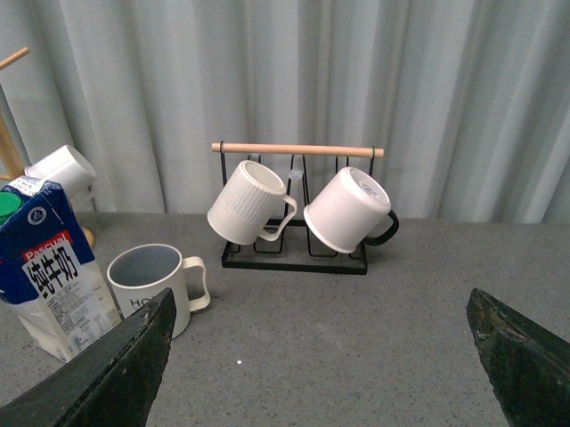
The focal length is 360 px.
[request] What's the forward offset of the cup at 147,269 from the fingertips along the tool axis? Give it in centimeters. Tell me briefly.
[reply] Roughly 27.7 cm ahead of the tips.
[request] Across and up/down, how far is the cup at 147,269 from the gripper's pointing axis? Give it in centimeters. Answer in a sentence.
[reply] Move 18.3 cm left and 21.0 cm down.
